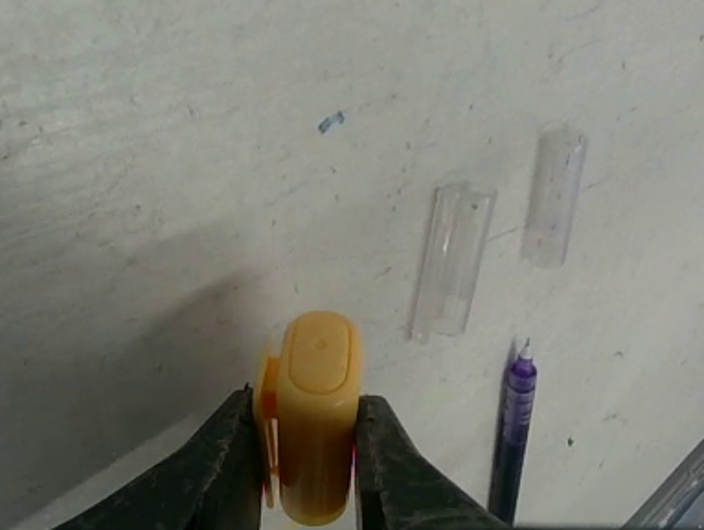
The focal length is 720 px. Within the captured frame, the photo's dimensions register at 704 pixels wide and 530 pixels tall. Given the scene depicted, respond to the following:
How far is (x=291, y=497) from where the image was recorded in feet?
0.43

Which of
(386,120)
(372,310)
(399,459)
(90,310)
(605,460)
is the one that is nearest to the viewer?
(399,459)

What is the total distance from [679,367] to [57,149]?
0.39 m

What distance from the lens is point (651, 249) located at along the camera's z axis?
0.31 m

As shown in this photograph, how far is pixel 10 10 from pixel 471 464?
214 millimetres

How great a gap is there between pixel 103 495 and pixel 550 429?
21.3cm

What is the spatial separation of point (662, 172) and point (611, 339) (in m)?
0.07

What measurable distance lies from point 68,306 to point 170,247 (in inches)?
0.82

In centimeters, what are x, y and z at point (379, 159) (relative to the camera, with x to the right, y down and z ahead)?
(0.6, -2.3, 16.3)

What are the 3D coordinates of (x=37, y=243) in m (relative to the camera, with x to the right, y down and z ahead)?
(-0.049, -0.003, 0.113)

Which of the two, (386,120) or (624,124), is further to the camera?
(624,124)

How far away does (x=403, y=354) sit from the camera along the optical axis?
0.20m

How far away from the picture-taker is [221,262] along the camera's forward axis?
14.1 centimetres

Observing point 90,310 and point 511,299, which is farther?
point 511,299

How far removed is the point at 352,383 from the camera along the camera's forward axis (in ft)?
0.40

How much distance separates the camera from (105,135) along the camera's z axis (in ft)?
0.38

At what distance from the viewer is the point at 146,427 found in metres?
0.14

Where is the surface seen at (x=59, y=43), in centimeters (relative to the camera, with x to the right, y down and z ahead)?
(-4.2, -3.1, 10.5)

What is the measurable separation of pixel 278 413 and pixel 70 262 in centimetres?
4.3

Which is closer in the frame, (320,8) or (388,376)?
(320,8)

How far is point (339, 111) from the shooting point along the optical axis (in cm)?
14.9

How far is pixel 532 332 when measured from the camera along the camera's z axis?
25.3 centimetres

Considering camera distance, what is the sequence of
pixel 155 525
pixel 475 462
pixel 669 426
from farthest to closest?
pixel 669 426 > pixel 475 462 > pixel 155 525
